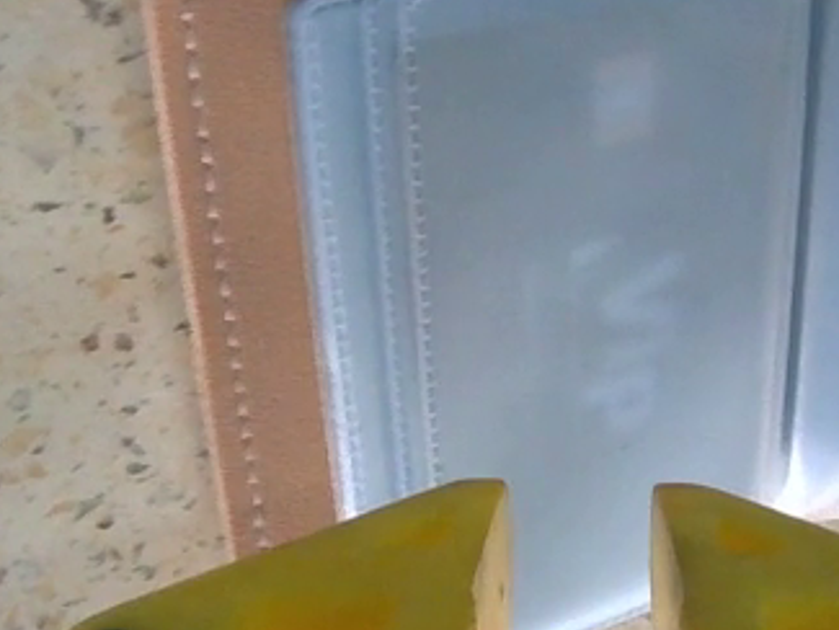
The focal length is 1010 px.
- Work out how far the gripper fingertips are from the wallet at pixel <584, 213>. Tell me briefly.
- It's 0.040 meters.
